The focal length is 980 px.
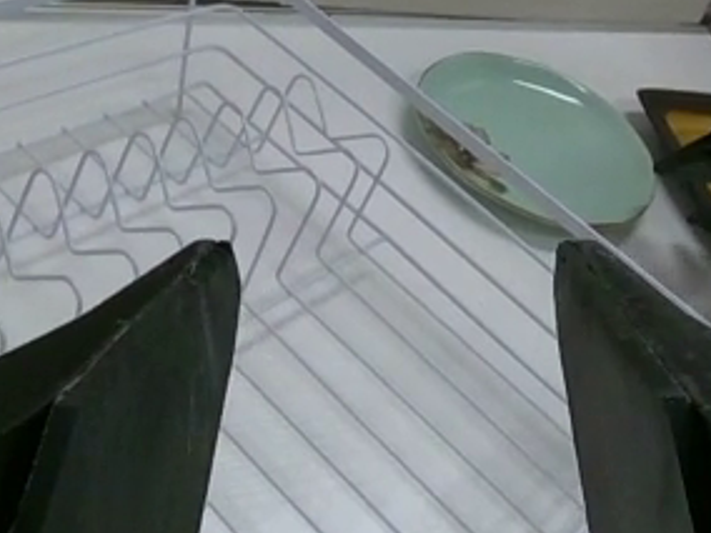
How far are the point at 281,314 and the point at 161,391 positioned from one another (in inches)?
18.11

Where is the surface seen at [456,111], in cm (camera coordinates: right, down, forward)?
(8.0, -12.2, 76.2)

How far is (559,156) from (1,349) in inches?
17.42

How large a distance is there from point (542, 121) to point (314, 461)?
0.392 meters

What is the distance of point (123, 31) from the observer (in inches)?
27.26

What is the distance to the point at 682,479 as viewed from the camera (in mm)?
78

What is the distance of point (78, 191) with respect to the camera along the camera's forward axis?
1.946 feet

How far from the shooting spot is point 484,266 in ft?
2.135

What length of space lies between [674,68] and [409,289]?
1.533 ft

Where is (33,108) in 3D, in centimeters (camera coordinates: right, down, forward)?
(-20.3, -10.1, 62.8)

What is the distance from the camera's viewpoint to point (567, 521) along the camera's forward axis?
1.753 ft

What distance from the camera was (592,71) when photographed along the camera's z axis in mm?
876

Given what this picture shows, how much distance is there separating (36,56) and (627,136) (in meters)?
0.461

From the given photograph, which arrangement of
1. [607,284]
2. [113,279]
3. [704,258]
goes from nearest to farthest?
[607,284], [113,279], [704,258]

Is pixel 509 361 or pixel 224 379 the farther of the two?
pixel 509 361

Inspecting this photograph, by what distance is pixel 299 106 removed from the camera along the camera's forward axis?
71.3 centimetres

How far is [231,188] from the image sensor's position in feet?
2.072

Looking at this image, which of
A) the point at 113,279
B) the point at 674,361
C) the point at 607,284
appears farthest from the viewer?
the point at 113,279

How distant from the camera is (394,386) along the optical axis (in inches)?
22.12

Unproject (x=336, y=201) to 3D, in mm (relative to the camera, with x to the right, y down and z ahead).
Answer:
(-12, -44, 653)

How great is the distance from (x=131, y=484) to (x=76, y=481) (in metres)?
0.015

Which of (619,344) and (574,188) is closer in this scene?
(619,344)
